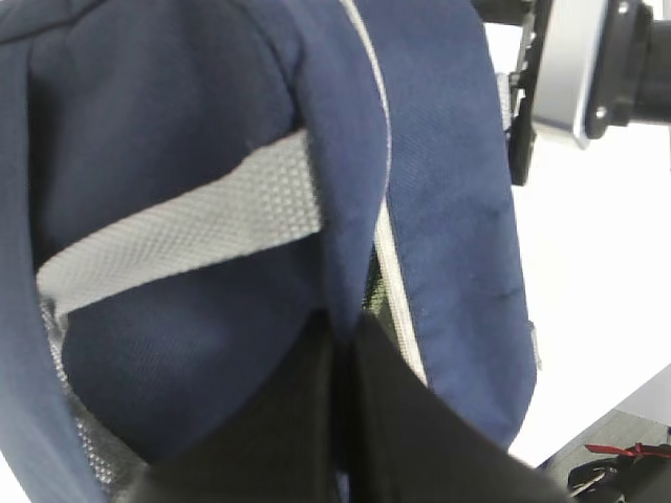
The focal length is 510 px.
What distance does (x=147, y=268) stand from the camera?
0.12 m

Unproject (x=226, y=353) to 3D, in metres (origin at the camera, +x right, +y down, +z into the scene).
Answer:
(-0.027, 0.029, 0.126)

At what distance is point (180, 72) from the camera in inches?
4.45

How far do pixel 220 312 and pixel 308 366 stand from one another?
0.04 m

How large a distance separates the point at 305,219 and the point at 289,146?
15mm

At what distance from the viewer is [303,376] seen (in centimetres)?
8.7

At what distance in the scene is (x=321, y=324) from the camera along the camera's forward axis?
0.11 m

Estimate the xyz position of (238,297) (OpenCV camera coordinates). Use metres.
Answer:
(-0.023, 0.015, 0.123)

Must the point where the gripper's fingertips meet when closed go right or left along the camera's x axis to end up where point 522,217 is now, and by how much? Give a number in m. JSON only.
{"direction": "right", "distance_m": 0.153}

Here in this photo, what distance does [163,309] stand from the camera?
0.403ft

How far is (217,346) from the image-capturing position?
12.6 cm

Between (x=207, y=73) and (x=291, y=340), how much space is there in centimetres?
6.3

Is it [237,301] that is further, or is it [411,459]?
[237,301]

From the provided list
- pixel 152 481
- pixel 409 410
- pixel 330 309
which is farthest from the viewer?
pixel 330 309

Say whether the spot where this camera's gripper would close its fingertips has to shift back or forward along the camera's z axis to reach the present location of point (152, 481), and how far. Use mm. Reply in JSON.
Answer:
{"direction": "back", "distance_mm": 65}

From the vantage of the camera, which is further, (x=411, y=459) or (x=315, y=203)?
(x=315, y=203)

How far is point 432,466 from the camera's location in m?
0.06

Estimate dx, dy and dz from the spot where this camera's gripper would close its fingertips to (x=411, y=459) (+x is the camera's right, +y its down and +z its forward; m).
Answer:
(0.007, -0.005, -0.058)

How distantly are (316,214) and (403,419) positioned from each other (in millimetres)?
46

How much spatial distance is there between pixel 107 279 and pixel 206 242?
0.03 meters

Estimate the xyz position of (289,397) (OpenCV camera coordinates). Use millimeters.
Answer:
(-7, 25, 80)

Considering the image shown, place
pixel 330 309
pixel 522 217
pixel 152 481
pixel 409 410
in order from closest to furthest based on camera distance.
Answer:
pixel 152 481 → pixel 409 410 → pixel 330 309 → pixel 522 217

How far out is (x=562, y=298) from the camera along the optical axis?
467mm

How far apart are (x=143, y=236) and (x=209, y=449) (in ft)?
0.20

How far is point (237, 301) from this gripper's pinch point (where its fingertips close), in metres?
0.03

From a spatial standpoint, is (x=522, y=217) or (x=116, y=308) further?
(x=522, y=217)

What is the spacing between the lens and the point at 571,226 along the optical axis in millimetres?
474
